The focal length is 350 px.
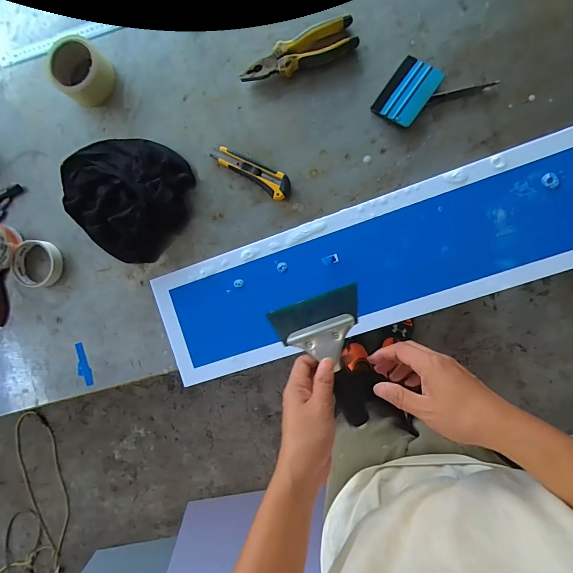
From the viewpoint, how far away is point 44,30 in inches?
25.21

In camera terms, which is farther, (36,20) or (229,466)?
(229,466)

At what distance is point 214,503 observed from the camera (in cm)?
138.3

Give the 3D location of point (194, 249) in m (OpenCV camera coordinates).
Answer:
(-0.164, -0.066, 0.624)

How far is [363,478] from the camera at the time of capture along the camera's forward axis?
0.470 m

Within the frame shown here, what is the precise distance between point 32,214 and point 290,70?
0.538 metres

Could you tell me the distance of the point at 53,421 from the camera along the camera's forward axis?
1.494 metres

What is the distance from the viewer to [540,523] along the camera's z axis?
0.952ft

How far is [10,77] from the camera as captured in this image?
2.137 ft

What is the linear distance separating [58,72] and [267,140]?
376 mm

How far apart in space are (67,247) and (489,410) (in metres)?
0.708

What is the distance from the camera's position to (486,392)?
0.344 meters

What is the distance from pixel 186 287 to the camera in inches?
24.40

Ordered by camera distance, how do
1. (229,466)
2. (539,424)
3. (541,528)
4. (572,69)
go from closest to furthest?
(541,528) < (539,424) < (572,69) < (229,466)

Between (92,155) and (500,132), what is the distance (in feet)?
2.195

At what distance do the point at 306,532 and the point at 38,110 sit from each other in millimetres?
802

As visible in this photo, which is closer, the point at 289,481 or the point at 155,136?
the point at 289,481

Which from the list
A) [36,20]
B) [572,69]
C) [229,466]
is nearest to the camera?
[572,69]

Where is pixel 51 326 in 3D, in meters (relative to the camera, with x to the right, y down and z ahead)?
(-0.443, 0.075, 0.660)

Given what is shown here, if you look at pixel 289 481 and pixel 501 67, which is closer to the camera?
pixel 289 481

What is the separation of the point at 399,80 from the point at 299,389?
49.3 cm

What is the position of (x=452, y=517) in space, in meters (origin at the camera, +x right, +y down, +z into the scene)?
(0.154, 0.215, 0.325)

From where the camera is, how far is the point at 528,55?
0.527 m
